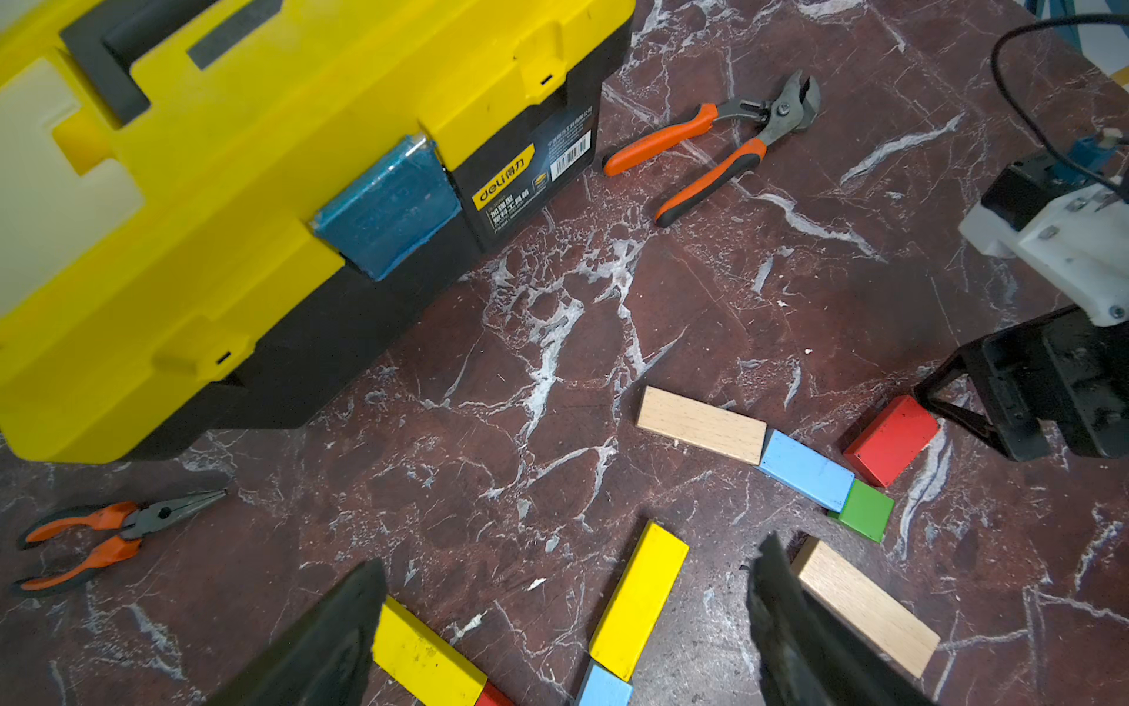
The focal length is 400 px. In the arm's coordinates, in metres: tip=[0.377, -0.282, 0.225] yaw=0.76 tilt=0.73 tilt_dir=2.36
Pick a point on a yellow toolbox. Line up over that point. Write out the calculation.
Yellow toolbox: at (268, 165)
Where the gripper would land: (570, 497)
Gap right in the picture ≈ -0.116 m
Gap up in the picture ≈ 0.130 m
Picture right, in the arm's axes = (cos(yaw), sin(yaw)) = (cos(0.76), sin(0.76)) = (0.725, 0.689)
Picture up, in the arm's axes = (-sin(yaw), cos(yaw)) = (-0.689, 0.725)
Move = gap right × picture right + gap up × picture up = -0.116 × (0.725, 0.689) + 0.130 × (-0.689, 0.725) = (-0.174, 0.014) m
Goal = tip + move = (0.377, -0.282) + (-0.174, 0.014) = (0.203, -0.268) m
Distance to move = √((-0.174)² + 0.014²) = 0.175 m
Lined up before the move (within 0.02 m)? 0.175 ≥ 0.02, so no
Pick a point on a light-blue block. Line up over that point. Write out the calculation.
Light-blue block: at (794, 464)
Where the gripper would land: (570, 497)
Gap right in the picture ≈ 0.160 m
Gap up in the picture ≈ 0.023 m
Picture right, in the arm's axes = (cos(yaw), sin(yaw)) = (cos(0.76), sin(0.76)) = (0.725, 0.689)
Picture up, in the arm's axes = (-sin(yaw), cos(yaw)) = (-0.689, 0.725)
Move = gap right × picture right + gap up × picture up = 0.160 × (0.725, 0.689) + 0.023 × (-0.689, 0.725) = (0.100, 0.127) m
Goal = tip + move = (0.377, -0.282) + (0.100, 0.127) = (0.477, -0.155) m
Distance to move = √(0.100² + 0.127²) = 0.162 m
Lined up before the move (within 0.02 m)? 0.162 ≥ 0.02, so no
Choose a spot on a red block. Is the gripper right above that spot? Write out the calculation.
Red block: at (895, 437)
Where the gripper would land: (570, 497)
Gap right in the picture ≈ 0.234 m
Gap up in the picture ≈ 0.040 m
Picture right, in the arm's axes = (cos(yaw), sin(yaw)) = (cos(0.76), sin(0.76)) = (0.725, 0.689)
Picture up, in the arm's axes = (-sin(yaw), cos(yaw)) = (-0.689, 0.725)
Move = gap right × picture right + gap up × picture up = 0.234 × (0.725, 0.689) + 0.040 × (-0.689, 0.725) = (0.142, 0.190) m
Goal = tip + move = (0.377, -0.282) + (0.142, 0.190) = (0.519, -0.092) m
Distance to move = √(0.142² + 0.190²) = 0.237 m
Lined up (within 0.02 m)? 0.237 ≥ 0.02, so no
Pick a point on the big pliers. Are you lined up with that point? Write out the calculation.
Big pliers: at (785, 116)
Where the gripper would land: (570, 497)
Gap right in the picture ≈ 0.188 m
Gap up in the picture ≈ 0.294 m
Picture right, in the arm's axes = (cos(yaw), sin(yaw)) = (cos(0.76), sin(0.76)) = (0.725, 0.689)
Picture up, in the arm's axes = (-sin(yaw), cos(yaw)) = (-0.689, 0.725)
Move = gap right × picture right + gap up × picture up = 0.188 × (0.725, 0.689) + 0.294 × (-0.689, 0.725) = (-0.066, 0.343) m
Goal = tip + move = (0.377, -0.282) + (-0.066, 0.343) = (0.311, 0.061) m
Distance to move = √((-0.066)² + 0.343²) = 0.349 m
Lined up (within 0.02 m)? 0.349 ≥ 0.02, so no
